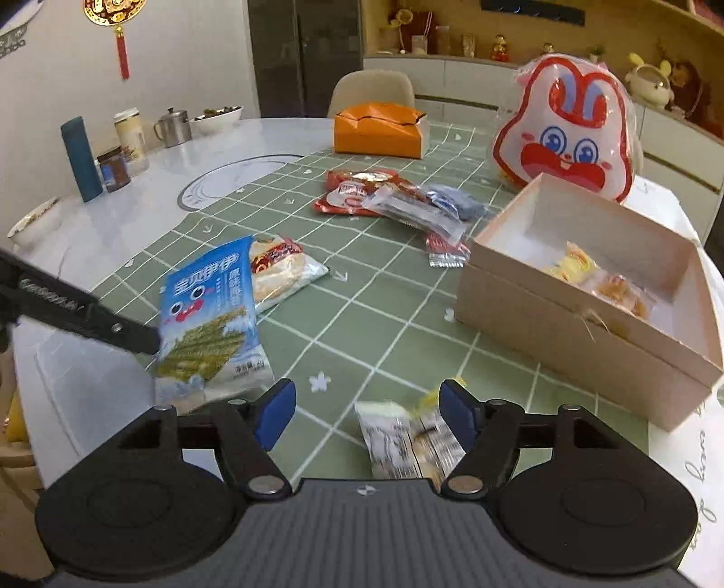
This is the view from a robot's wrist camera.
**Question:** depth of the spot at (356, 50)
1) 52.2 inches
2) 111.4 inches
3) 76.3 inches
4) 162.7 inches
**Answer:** 1) 52.2 inches

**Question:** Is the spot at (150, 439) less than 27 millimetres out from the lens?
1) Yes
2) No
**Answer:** 2) No

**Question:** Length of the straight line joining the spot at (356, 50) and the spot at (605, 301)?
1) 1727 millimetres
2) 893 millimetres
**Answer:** 1) 1727 millimetres

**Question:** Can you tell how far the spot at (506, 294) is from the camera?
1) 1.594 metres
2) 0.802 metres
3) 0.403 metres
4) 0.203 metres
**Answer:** 4) 0.203 metres

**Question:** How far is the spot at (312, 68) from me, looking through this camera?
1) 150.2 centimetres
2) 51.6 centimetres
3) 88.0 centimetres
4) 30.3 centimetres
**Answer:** 1) 150.2 centimetres

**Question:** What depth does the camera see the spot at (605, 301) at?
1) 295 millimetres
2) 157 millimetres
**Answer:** 2) 157 millimetres

